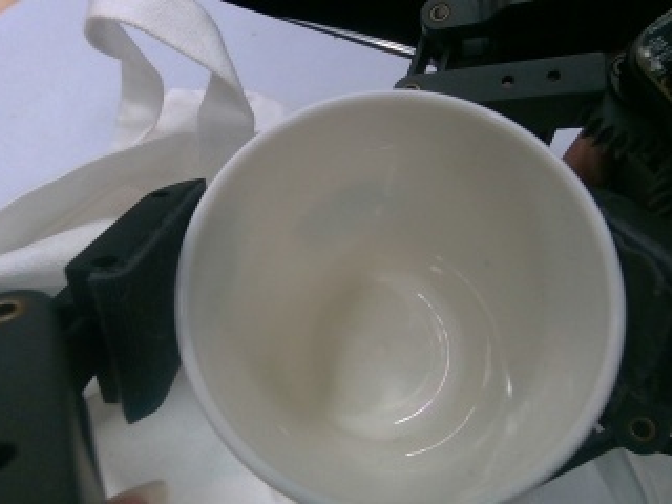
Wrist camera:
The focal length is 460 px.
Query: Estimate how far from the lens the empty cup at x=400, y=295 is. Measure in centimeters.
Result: around 12.8 cm
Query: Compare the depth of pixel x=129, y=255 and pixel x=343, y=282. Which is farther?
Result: pixel x=343, y=282
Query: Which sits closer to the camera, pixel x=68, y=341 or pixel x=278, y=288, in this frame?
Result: pixel x=68, y=341
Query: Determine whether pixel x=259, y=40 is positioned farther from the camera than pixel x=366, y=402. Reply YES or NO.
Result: YES
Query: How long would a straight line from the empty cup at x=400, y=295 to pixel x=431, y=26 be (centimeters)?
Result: around 7.3 cm
